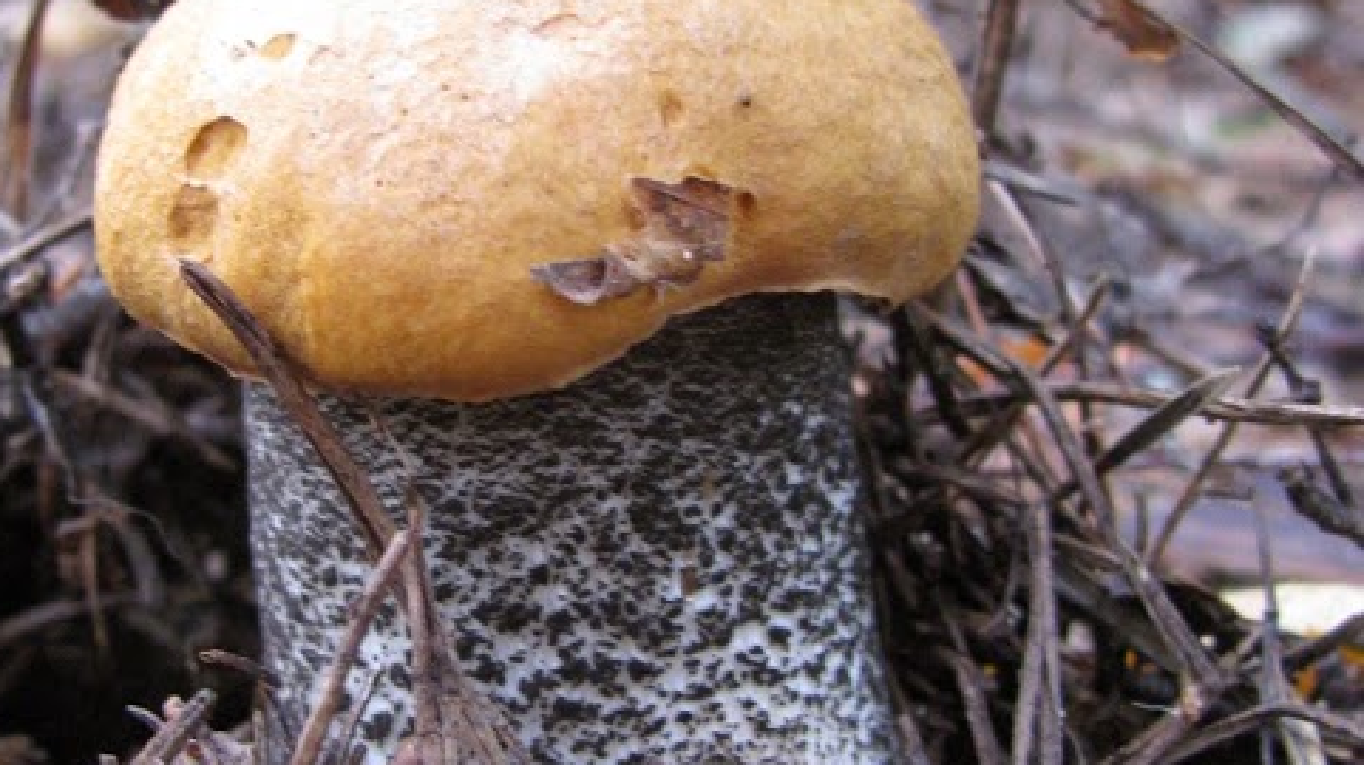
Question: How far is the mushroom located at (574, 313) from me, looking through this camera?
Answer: 155 millimetres

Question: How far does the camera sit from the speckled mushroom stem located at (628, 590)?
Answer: 176 millimetres

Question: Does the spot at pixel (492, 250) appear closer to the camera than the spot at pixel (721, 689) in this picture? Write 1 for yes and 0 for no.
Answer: 1

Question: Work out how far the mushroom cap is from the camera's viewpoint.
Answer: 155 millimetres

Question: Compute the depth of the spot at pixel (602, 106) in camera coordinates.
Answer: 156 millimetres

